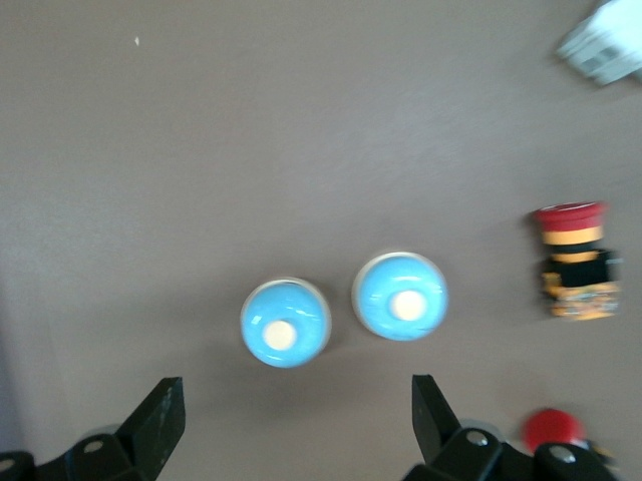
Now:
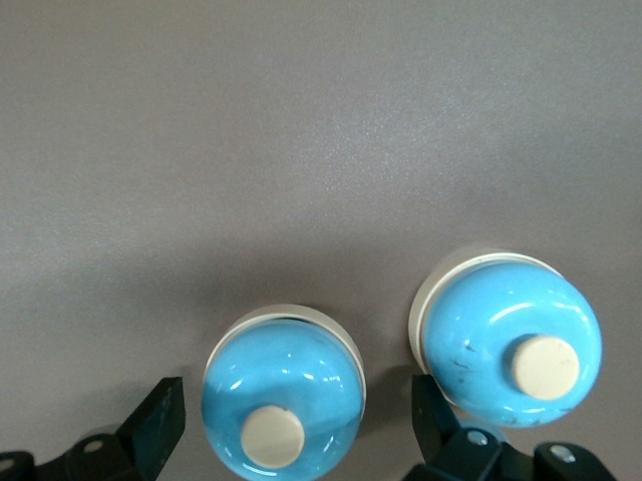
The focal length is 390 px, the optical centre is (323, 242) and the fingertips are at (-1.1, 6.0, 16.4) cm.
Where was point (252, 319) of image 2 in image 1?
[270, 282]
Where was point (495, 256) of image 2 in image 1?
[395, 253]
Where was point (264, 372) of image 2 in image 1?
[276, 307]
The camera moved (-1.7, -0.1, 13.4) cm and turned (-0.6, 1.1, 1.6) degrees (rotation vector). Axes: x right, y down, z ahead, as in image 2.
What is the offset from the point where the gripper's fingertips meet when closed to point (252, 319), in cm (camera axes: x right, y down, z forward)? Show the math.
In image 1: (270, 282)
Lens distortion: small
Corrected for the turn = (270, 282) rotated by (0.6, -1.1, -1.6) degrees = (263, 280)
Parallax in y = 280 − 319 = -39 px
Pixels from centre = 280 − 242 = 38 px
Depth = (focal length × move down − pixels from centre × move ahead) ÷ parallax = (390 × (-0.1) − 38 × 13.4) ÷ (-39) = (-39 − 509.2) ÷ (-39) = -548.2 ÷ (-39) = 14.1 cm
Right of the camera = (x − centre x) × depth ÷ focal length = (252 − 323) × 14.1 ÷ 390 = -2.6 cm
Down from the camera = (y − centre y) × depth ÷ focal length = (319 − 242) × 14.1 ÷ 390 = 2.8 cm
From the fingertips = (right, down, depth) − fingertips = (-2.6, 2.8, 14.1) − (-1.1, 6.0, 16.4) = (-1.5, -3.2, -2.3) cm
Between the fingers? no
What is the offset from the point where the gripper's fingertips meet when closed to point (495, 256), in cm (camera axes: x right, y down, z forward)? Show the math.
In image 1: (395, 253)
Lens distortion: small
Corrected for the turn = (395, 253) rotated by (0.6, -1.1, -1.6) degrees = (387, 247)
Parallax in x = 387 − 495 = -108 px
Pixels from centre = 387 − 323 = 64 px
Depth = (focal length × move right − pixels from centre × move ahead) ÷ parallax = (390 × (-1.7) − 64 × 13.4) ÷ (-108) = (-663 − 857.6) ÷ (-108) = -1520.6 ÷ (-108) = 14.1 cm
Right of the camera = (x − centre x) × depth ÷ focal length = (495 − 323) × 14.1 ÷ 390 = 6.2 cm
Down from the camera = (y − centre y) × depth ÷ focal length = (256 − 242) × 14.1 ÷ 390 = 0.5 cm
From the fingertips = (right, down, depth) − fingertips = (6.2, 0.5, 14.1) − (-1.1, 6.0, 16.4) = (7.3, -5.5, -2.3) cm
Between the fingers? no
